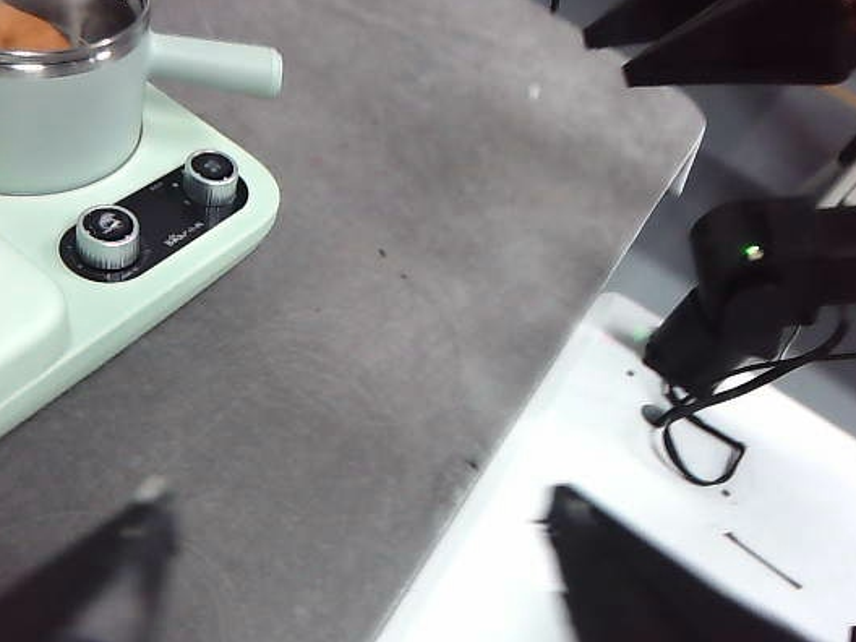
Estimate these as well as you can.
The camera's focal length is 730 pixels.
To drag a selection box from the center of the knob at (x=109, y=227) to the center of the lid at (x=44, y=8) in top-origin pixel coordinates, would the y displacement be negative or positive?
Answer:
Negative.
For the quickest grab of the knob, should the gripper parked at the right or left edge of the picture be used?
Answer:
Left.
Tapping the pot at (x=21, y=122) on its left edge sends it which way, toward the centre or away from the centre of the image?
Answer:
Toward the centre.
